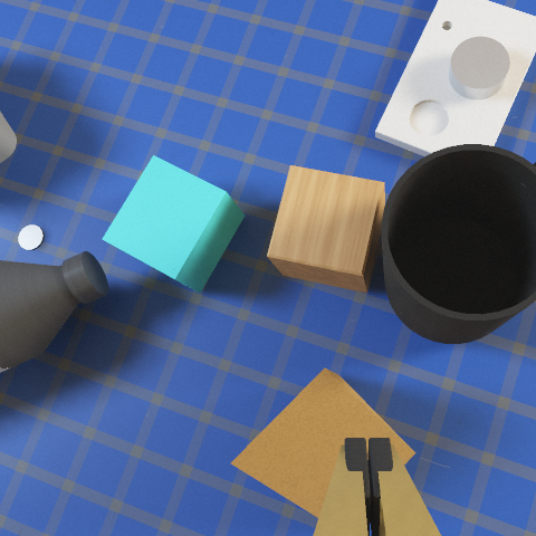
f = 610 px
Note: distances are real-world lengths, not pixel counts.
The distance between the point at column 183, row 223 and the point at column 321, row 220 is 84mm.
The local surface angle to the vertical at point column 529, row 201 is 0°.
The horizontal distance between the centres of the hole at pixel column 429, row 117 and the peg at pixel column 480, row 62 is 44mm.
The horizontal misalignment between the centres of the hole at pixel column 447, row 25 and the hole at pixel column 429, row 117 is 69mm.
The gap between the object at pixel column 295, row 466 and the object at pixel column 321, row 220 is 54mm.
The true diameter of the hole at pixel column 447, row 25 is 7mm.
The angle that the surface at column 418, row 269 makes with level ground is 0°.
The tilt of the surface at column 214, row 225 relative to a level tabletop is 90°.
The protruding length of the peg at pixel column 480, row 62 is 15mm.
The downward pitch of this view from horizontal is 73°.
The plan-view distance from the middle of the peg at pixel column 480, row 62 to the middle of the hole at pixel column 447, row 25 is 42mm.
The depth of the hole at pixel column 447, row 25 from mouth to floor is 5mm.
